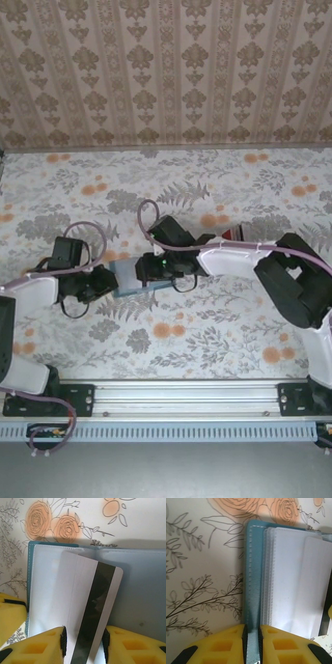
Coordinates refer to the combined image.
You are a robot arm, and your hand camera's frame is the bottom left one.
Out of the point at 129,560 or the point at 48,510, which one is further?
the point at 48,510

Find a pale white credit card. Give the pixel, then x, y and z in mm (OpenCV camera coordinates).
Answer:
(89,602), at (5, 14, 90)

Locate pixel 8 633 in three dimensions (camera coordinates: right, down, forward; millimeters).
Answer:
(-65, 46, 118)

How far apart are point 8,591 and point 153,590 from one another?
16.9 cm

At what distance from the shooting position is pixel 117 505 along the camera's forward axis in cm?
9.5

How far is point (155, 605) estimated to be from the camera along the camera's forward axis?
3.06 inches

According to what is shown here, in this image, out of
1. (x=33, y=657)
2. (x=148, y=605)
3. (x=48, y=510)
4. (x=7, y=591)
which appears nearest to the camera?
(x=33, y=657)

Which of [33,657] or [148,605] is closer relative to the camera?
[33,657]

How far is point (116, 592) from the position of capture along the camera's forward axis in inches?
3.19

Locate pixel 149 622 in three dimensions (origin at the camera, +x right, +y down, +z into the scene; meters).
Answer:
(0.040, 0.025, 0.080)

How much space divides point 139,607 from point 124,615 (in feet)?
0.037

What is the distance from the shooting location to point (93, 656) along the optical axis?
92mm

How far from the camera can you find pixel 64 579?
10.3 centimetres

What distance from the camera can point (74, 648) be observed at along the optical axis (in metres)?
0.099

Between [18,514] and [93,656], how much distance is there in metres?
0.165

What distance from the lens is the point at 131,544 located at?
91 millimetres

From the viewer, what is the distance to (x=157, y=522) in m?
0.082
